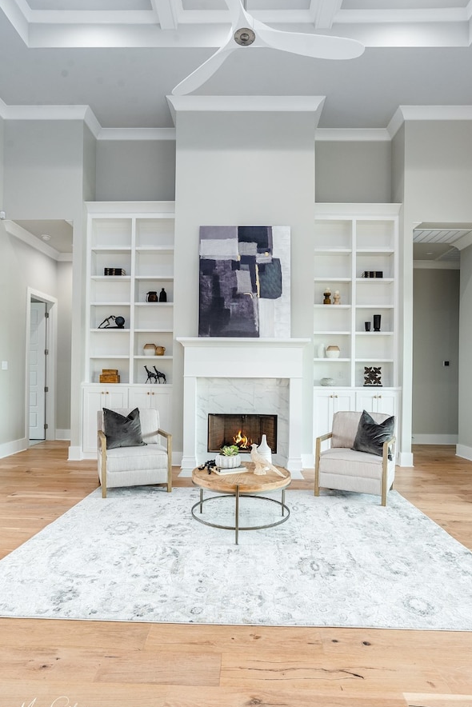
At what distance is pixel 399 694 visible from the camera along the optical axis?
1.69m

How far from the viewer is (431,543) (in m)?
3.10

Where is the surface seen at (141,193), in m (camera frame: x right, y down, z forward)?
(-1.33, -2.25, 6.33)

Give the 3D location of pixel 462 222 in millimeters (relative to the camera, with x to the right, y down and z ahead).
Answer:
(2880, -1665, 5658)

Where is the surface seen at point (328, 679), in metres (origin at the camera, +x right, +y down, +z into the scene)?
(0.37, 1.31, 1.77)

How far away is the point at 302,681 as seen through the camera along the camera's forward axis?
5.75ft

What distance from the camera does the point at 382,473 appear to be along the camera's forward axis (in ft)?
12.9

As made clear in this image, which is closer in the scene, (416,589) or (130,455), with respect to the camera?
(416,589)

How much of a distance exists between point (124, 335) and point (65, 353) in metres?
1.90

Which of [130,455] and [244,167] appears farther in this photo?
[244,167]

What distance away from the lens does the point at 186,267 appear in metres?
5.53

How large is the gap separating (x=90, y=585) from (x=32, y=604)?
0.30 meters

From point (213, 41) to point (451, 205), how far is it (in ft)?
11.2

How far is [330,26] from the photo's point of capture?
4.49 metres

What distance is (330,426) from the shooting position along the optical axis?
5743mm

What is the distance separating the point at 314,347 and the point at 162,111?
368 centimetres

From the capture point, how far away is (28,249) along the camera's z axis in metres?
6.61

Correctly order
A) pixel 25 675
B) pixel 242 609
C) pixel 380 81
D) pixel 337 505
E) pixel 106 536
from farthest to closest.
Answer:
pixel 380 81
pixel 337 505
pixel 106 536
pixel 242 609
pixel 25 675

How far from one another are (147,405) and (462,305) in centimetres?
465

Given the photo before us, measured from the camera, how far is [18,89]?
5.47m

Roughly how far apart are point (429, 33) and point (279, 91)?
1.66 m

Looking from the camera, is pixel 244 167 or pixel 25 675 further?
pixel 244 167

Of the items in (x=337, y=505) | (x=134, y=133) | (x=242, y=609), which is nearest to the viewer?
(x=242, y=609)
